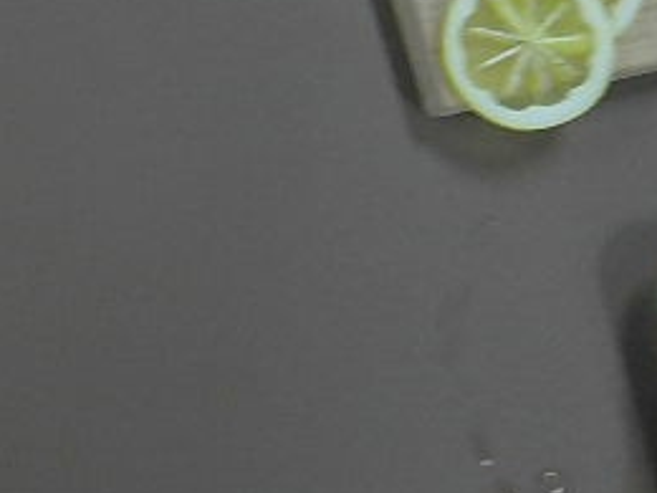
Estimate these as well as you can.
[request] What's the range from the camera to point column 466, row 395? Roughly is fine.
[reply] The distance between the lens and point column 466, row 395 is 41cm.
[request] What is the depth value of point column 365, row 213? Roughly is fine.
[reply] From the viewpoint of this photo, point column 365, row 213 is 41cm away.
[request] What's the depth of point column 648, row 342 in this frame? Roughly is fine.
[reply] Point column 648, row 342 appears at a camera distance of 43cm.
